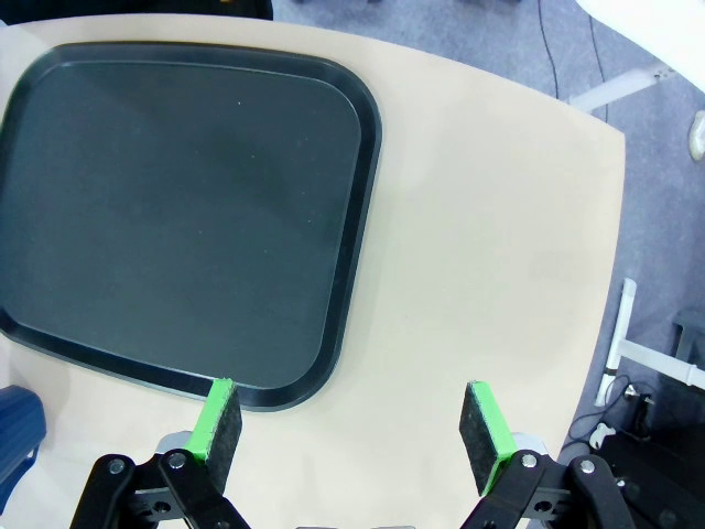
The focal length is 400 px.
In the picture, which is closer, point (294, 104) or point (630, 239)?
point (294, 104)

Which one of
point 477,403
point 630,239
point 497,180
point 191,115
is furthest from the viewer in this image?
point 630,239

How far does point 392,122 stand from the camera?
295 millimetres

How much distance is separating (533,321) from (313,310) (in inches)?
7.46

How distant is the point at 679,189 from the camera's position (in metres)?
1.309

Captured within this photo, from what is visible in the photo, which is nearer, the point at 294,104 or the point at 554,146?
the point at 294,104

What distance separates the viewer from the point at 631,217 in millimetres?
1287

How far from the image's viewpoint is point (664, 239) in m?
1.317

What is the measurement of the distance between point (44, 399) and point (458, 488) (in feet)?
1.329

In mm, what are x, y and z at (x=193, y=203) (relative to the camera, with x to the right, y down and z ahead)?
(-121, -53, 280)

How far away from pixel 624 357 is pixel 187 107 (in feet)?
5.500

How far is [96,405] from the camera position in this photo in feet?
0.944

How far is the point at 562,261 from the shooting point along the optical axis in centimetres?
31.9

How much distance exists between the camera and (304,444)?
0.311m

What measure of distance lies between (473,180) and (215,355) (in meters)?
0.246

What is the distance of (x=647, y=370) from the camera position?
1.343 meters

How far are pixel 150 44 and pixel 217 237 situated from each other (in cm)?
17.5

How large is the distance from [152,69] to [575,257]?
1.310 ft

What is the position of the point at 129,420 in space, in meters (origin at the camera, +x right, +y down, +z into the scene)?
(-0.196, 0.128, 0.292)

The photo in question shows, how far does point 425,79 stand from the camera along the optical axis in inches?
11.59

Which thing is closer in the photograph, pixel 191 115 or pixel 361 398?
pixel 191 115

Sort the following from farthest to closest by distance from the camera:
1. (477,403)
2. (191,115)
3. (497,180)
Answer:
(497,180) > (191,115) > (477,403)

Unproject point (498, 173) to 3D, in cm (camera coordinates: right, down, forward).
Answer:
(12.0, -8.3, 30.6)
